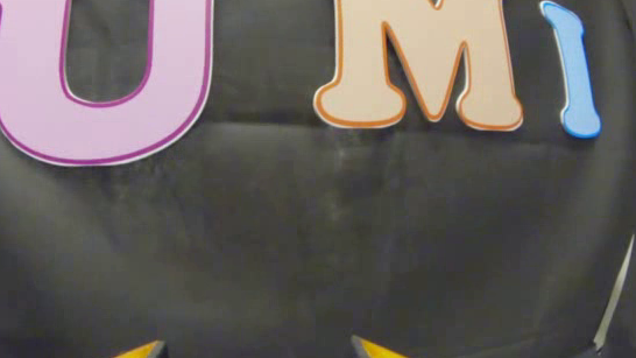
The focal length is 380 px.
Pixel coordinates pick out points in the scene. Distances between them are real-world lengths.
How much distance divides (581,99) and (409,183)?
31.0 cm

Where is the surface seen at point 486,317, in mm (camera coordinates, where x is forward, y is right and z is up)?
(383, 199, -177)

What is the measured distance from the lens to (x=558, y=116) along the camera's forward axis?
394mm

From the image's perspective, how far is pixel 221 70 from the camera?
266 mm

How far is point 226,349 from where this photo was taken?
0.991 ft

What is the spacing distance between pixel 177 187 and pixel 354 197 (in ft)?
0.47

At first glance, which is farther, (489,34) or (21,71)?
(489,34)

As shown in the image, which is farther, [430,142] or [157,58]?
[430,142]

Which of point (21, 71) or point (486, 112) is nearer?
point (21, 71)

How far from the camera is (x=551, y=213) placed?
40.1cm

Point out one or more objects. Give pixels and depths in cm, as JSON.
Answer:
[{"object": "black cloth wall", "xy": [260, 236], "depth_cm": 29.6}]

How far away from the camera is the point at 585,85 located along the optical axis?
410 millimetres

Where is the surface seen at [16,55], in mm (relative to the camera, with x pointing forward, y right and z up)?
(224, -239, 124)

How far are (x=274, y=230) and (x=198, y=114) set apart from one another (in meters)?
0.12

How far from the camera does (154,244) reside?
27.5cm

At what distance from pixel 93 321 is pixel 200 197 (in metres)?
0.16

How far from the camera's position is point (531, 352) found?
0.41 m

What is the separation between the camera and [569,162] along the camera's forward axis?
405mm
